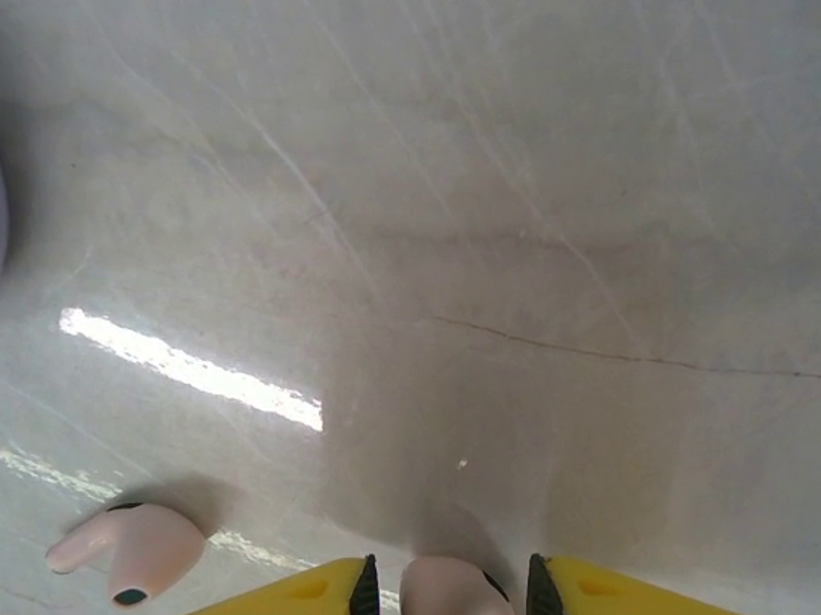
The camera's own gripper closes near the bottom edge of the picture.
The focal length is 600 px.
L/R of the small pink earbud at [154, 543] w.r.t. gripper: left
